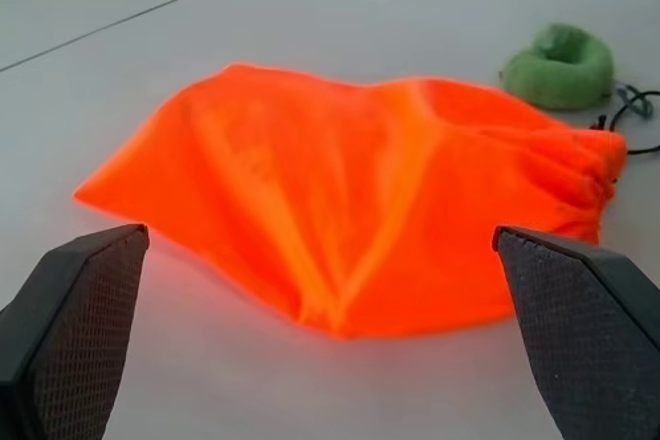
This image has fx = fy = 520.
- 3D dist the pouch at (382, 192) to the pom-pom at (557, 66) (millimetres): 159
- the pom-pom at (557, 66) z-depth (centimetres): 27.0
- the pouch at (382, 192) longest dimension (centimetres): 18.8
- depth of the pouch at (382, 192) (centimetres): 17.8
